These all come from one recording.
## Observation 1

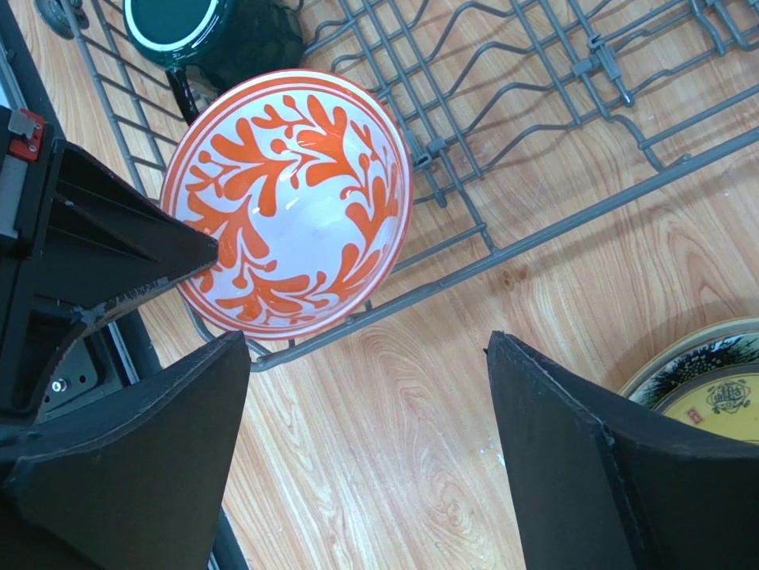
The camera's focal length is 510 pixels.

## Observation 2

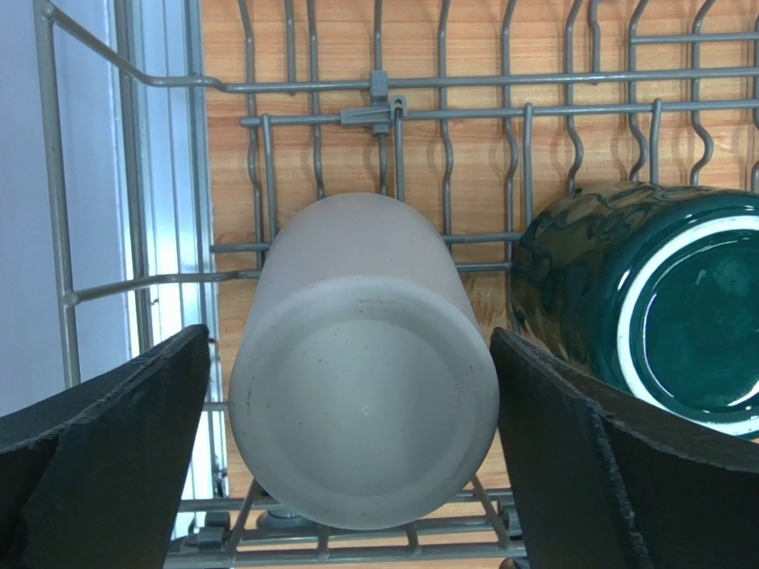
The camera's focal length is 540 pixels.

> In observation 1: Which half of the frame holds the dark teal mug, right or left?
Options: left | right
left
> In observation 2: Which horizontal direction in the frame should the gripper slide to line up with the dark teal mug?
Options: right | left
right
